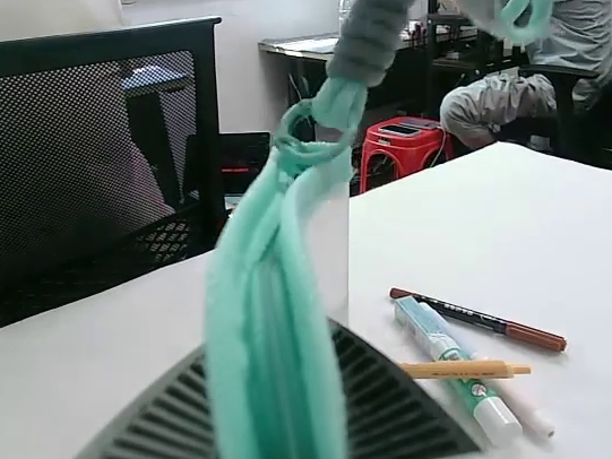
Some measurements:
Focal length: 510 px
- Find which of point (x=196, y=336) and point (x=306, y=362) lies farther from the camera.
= point (x=196, y=336)
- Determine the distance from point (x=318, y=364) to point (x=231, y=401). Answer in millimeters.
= 18
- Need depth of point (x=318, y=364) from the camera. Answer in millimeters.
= 100
